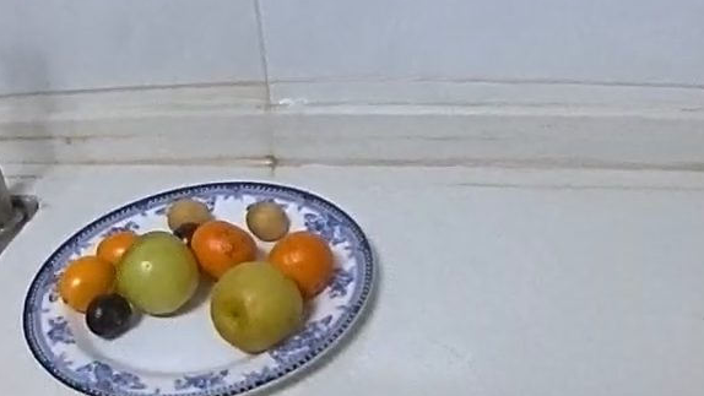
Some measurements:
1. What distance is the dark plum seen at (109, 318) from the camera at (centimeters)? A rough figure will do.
41 centimeters
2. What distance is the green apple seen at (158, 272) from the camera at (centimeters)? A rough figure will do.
42 centimeters
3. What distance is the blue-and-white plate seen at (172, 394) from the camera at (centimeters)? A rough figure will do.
37 centimeters
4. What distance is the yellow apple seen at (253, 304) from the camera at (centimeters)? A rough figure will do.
39 centimeters
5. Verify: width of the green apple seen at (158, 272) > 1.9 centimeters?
Yes
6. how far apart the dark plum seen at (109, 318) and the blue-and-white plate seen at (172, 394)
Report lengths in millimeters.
75 millimeters
